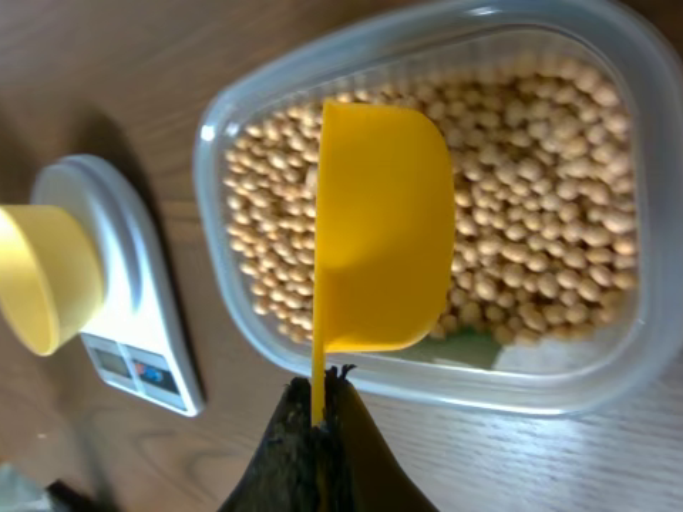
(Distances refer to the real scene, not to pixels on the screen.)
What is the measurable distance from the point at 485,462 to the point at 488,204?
0.478ft

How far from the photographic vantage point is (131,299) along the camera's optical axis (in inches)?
13.18

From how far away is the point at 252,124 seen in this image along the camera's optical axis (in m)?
0.178

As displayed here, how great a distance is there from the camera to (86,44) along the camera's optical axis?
1.077 feet

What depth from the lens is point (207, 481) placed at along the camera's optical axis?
41.9 centimetres

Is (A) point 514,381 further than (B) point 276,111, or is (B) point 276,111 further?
(B) point 276,111

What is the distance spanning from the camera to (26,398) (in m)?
0.697

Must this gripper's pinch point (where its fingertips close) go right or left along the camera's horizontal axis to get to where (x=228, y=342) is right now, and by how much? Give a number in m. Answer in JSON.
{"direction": "left", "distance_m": 0.076}

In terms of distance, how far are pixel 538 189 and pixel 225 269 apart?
0.124m

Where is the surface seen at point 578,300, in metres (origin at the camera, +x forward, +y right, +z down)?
(0.146, 0.072, 0.014)

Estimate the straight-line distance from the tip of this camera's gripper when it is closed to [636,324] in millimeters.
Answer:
86

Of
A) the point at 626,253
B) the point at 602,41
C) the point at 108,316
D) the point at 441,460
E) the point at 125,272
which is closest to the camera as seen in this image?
the point at 602,41

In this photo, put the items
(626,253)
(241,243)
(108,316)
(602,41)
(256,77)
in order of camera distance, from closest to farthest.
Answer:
1. (602,41)
2. (626,253)
3. (256,77)
4. (241,243)
5. (108,316)

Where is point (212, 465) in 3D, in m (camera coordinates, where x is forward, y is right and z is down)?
(0.404, -0.115, 0.187)

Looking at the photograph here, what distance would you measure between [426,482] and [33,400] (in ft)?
2.219

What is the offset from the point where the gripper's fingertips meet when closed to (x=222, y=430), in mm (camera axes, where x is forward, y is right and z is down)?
(281, -91, 110)

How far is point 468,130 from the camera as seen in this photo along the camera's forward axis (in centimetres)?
16.0

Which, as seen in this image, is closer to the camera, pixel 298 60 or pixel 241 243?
pixel 298 60

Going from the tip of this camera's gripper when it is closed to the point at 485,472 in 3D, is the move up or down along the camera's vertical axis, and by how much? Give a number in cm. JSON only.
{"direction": "down", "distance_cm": 7.6}

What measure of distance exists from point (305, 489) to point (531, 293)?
11.5cm

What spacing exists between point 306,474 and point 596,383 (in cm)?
9.1

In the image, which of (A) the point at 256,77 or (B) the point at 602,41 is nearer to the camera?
(B) the point at 602,41

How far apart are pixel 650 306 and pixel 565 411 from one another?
3.5 centimetres

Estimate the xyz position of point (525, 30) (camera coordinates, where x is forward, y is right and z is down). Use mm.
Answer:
(115, 44, -55)

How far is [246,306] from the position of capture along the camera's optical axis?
197mm

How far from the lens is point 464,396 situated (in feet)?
0.481

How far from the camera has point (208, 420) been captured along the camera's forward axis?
0.385 m
